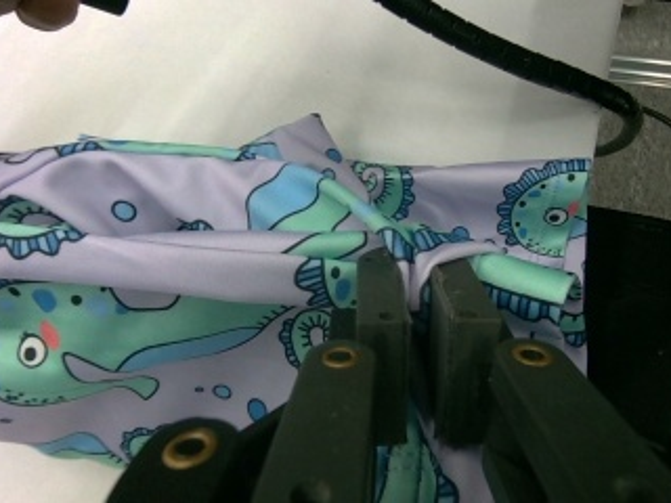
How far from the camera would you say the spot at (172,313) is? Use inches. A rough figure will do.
Around 6 in

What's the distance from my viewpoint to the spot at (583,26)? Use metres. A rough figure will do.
Around 0.25 m

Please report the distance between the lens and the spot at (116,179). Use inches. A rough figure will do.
Around 7 in

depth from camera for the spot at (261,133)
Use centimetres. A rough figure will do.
Around 26 cm

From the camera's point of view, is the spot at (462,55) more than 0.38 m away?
No

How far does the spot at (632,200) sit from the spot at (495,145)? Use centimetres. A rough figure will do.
Around 79 cm

